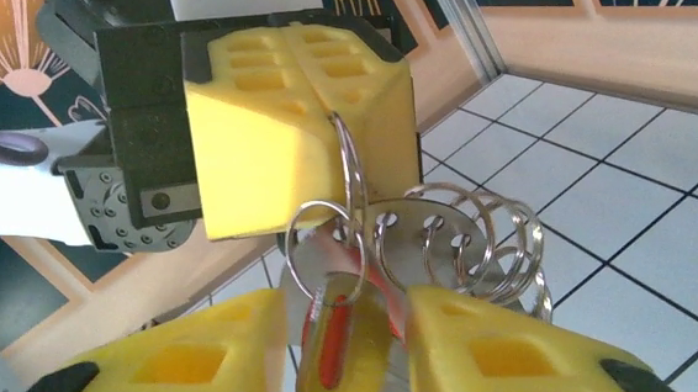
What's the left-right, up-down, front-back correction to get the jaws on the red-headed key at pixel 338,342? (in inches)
Left: 0.1 inches; down: 0.0 inches; back: 0.3 inches
